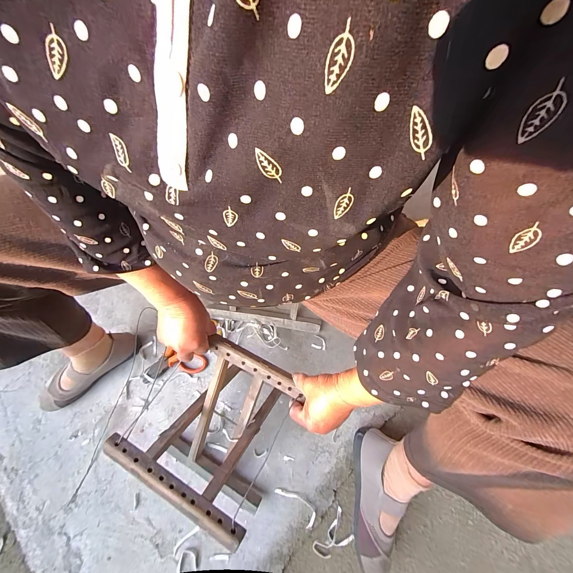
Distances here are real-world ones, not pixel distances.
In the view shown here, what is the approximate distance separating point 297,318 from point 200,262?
0.436 metres

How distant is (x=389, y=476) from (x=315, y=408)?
24.4 centimetres

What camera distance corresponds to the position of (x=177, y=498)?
37.4cm

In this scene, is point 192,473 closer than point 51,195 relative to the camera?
No

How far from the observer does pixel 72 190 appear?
0.253 metres

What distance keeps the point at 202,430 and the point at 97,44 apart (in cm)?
55.4

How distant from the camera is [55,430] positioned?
597mm

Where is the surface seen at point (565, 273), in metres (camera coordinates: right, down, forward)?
(0.149, -0.007, 0.143)

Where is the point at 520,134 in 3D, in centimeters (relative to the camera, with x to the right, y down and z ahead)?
(9.1, -5.9, 10.5)

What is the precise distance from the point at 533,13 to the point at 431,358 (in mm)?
218

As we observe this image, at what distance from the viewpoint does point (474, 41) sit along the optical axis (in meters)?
0.089

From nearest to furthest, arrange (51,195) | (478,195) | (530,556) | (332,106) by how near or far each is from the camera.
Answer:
(332,106) < (478,195) < (51,195) < (530,556)

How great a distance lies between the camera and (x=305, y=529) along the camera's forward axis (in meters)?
0.514

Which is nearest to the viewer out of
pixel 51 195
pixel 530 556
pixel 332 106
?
pixel 332 106

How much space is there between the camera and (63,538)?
1.668 ft

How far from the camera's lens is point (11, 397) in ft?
2.057

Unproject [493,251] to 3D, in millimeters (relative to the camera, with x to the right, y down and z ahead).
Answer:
(117, -20, 152)

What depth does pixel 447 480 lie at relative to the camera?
384 millimetres

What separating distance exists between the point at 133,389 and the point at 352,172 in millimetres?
696

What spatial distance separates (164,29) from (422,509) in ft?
2.503

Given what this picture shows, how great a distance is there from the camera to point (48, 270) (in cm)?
35.0

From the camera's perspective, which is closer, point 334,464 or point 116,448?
point 116,448
